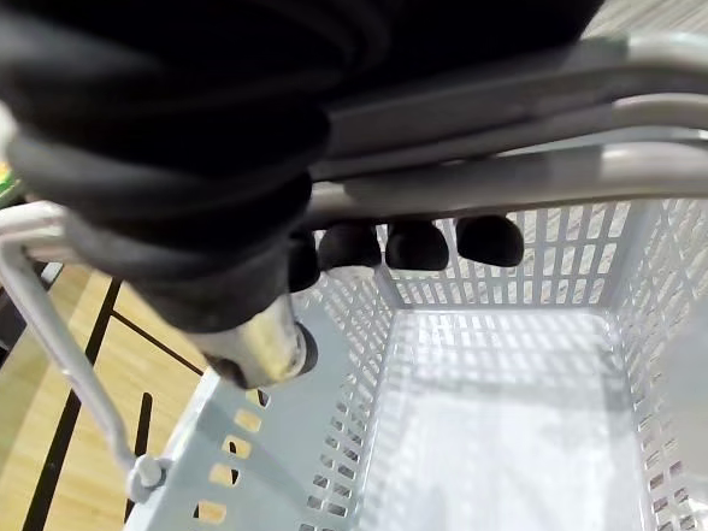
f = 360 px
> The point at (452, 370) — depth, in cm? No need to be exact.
35 cm
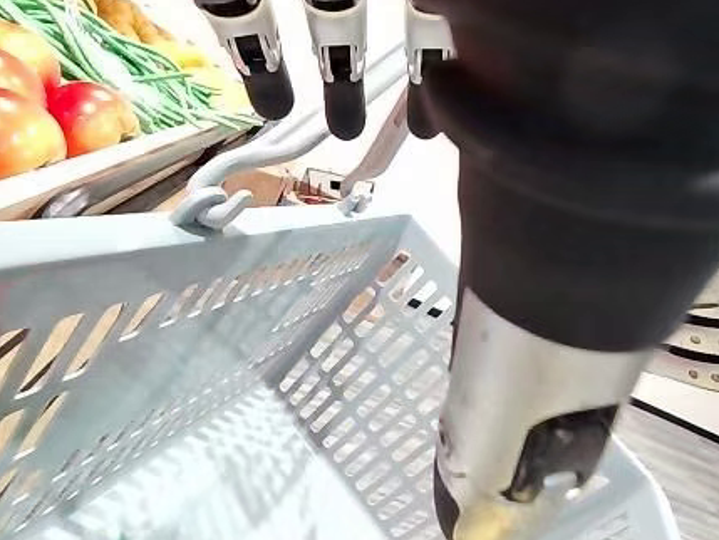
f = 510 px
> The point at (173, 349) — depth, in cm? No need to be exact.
23 cm
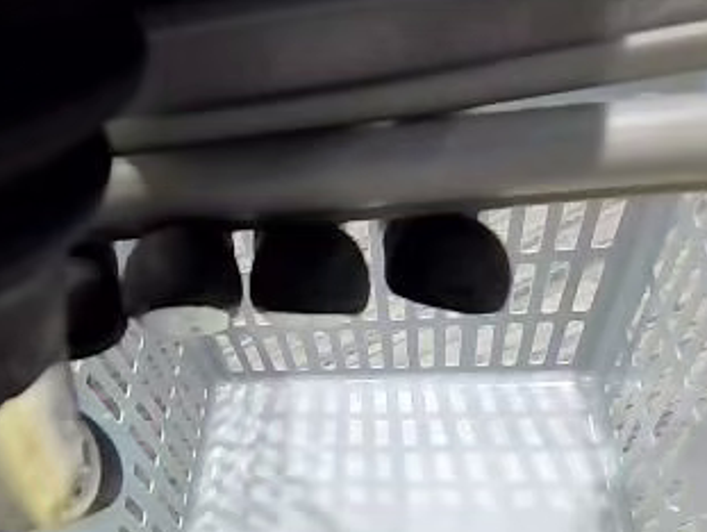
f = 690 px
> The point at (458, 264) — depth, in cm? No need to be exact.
11 cm
